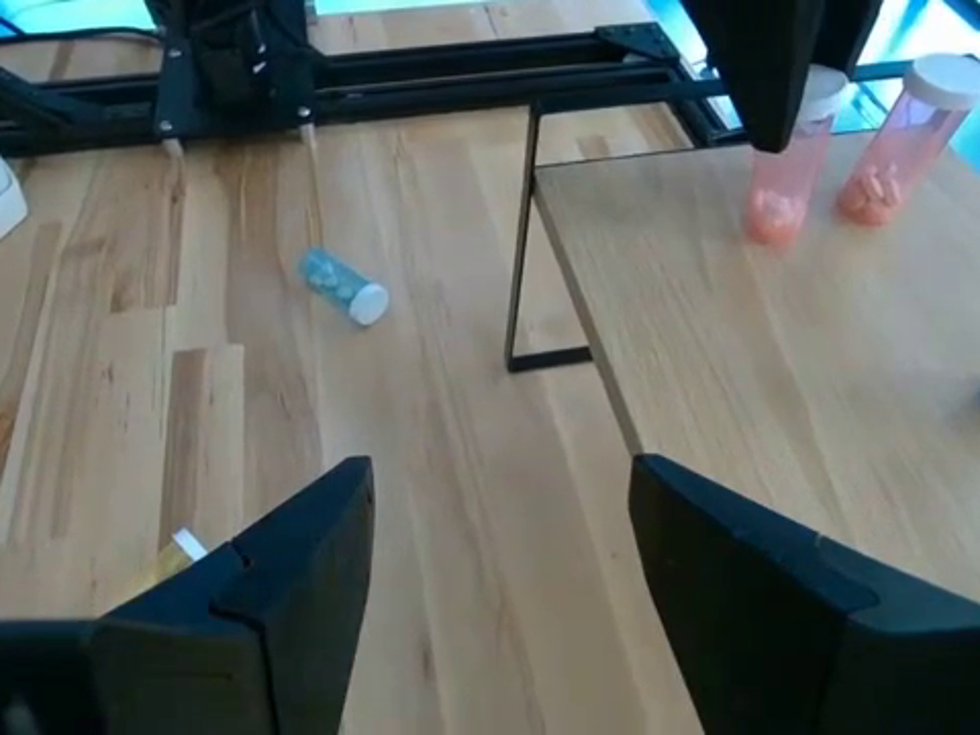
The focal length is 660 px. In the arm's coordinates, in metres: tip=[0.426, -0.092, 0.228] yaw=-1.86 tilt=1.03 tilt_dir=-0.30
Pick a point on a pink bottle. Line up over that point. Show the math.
Pink bottle: at (948, 80)
Going straight down, the gripper lands: below the picture
Gap right in the picture: about 0.163 m
Gap up in the picture: about 0.166 m
Picture right, in the arm's axes = (cos(yaw), sin(yaw)) = (cos(-1.86), sin(-1.86)) = (-0.285, -0.958)
Picture up, in the arm's axes = (-sin(yaw), cos(yaw)) = (0.958, -0.285)
Move = gap right * picture right + gap up * picture up = 0.163 * (-0.285, -0.958) + 0.166 * (0.958, -0.285) = (0.113, -0.203) m
Goal = tip + move = (0.426, -0.092) + (0.113, -0.203) = (0.539, -0.295) m
Distance to move = sqrt(0.113^2 + (-0.203)^2) = 0.232 m
Lined up before the move (within 0.02 m)? 0.232 >= 0.02, so no
